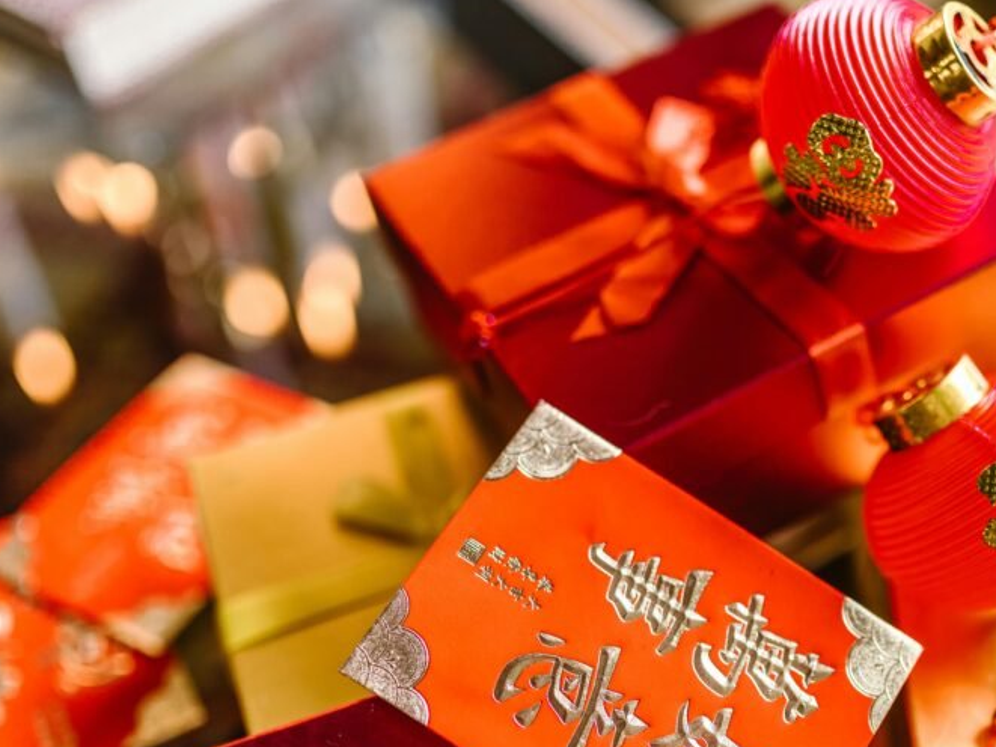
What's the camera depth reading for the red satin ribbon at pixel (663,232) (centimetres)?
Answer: 57.6
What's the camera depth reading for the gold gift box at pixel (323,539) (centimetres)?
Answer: 61.0
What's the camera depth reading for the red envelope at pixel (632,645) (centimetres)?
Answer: 51.5
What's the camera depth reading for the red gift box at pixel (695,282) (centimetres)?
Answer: 57.3
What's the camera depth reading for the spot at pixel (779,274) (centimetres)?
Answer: 56.5
